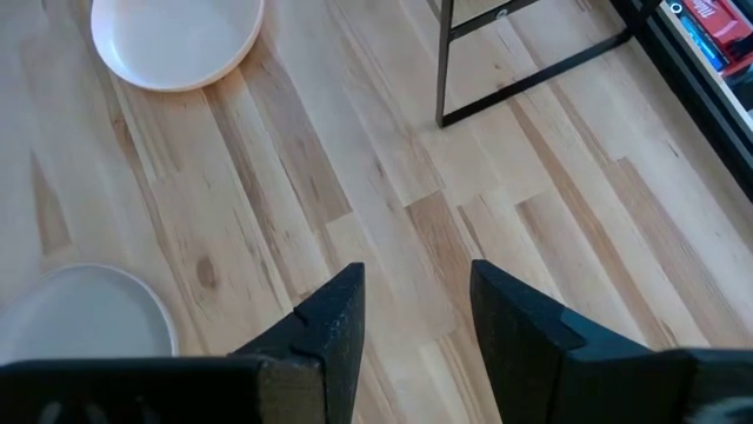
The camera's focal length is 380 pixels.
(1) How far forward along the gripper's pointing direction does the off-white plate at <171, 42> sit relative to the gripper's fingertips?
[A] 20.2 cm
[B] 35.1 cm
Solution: [B] 35.1 cm
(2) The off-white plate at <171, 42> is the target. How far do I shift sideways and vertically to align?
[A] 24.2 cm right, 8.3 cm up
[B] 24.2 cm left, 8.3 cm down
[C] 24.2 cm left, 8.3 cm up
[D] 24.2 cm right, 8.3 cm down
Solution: [C] 24.2 cm left, 8.3 cm up
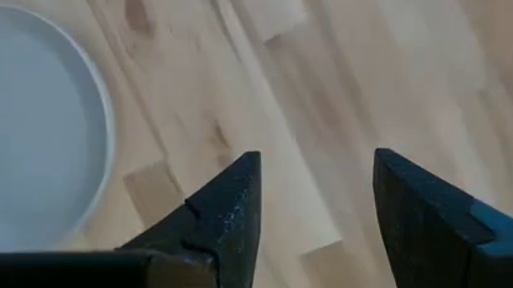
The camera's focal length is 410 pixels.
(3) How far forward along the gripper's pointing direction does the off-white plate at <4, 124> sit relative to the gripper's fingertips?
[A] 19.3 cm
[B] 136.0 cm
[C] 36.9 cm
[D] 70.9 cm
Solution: [A] 19.3 cm
